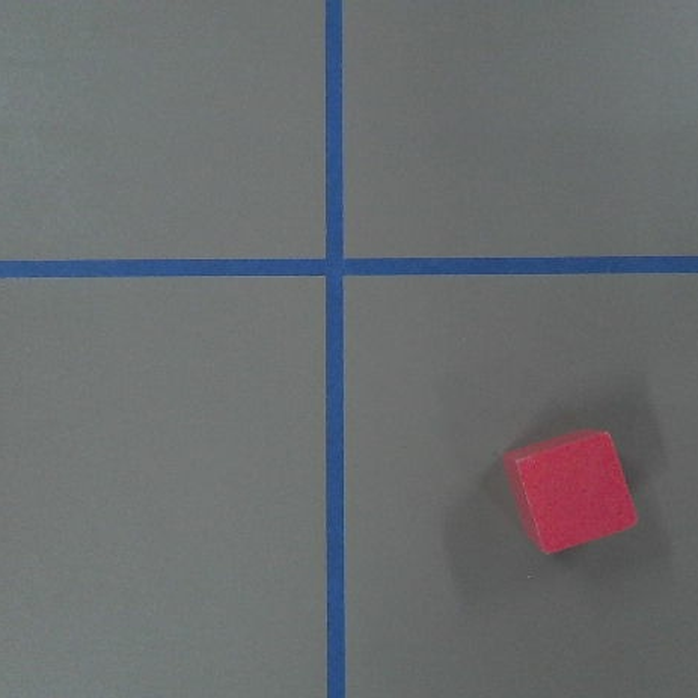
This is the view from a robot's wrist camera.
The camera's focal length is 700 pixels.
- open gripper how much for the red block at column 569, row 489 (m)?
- About 0.055 m
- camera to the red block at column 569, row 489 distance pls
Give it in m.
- About 0.352 m
